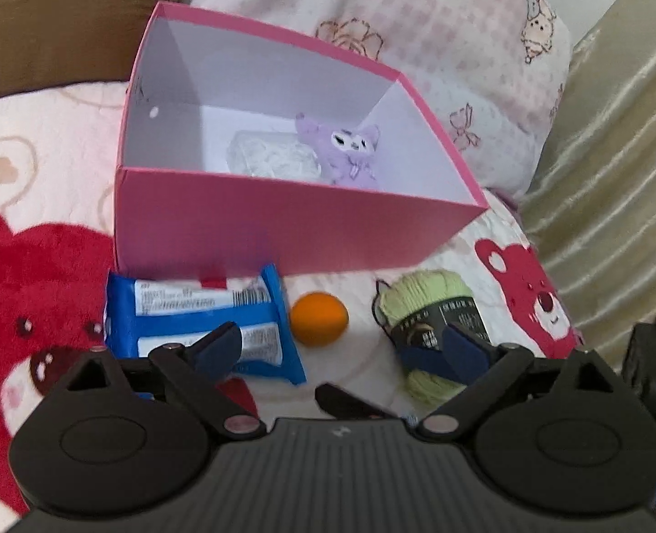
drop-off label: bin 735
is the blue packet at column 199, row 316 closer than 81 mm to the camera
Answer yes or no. No
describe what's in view A black gripper hovers over a bed with red bear prints, facing a blue packet, an orange round object, green yarn and an open pink box with a purple plush inside.
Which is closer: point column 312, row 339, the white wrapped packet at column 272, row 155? Point column 312, row 339
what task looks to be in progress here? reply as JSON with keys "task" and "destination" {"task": "probably putting small items into a box", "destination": "pink box"}
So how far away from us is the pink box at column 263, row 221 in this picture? 178 mm
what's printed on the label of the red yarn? the yarn is pale green, not red
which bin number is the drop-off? bin 735
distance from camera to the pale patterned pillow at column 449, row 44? 321 mm
